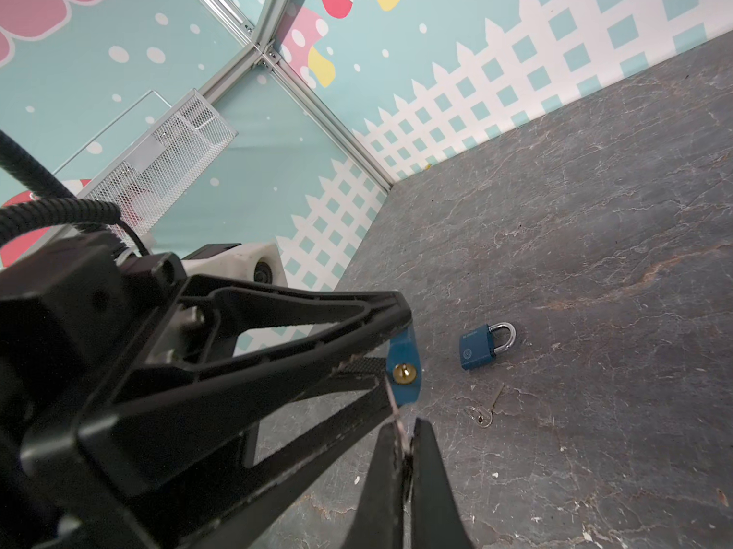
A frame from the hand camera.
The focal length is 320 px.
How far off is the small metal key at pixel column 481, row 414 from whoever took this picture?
297 mm
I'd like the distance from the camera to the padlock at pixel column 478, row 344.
330 mm
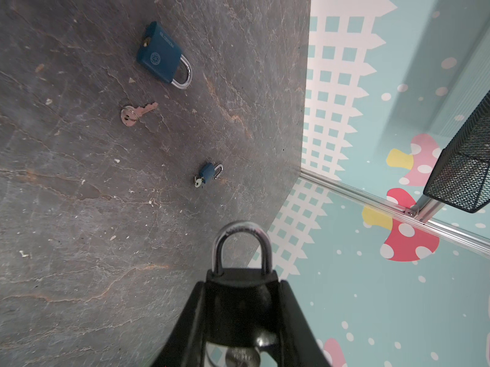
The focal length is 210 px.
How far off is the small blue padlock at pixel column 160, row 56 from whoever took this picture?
199 mm
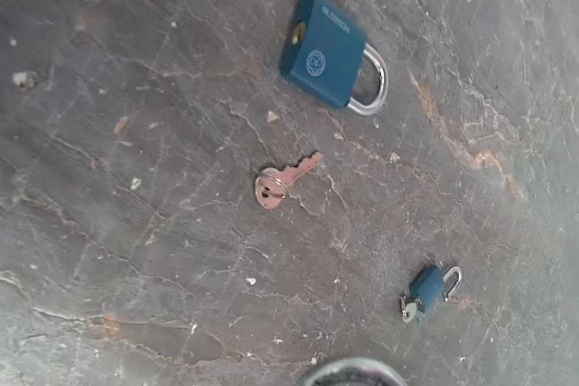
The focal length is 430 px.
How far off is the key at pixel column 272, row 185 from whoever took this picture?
212 mm
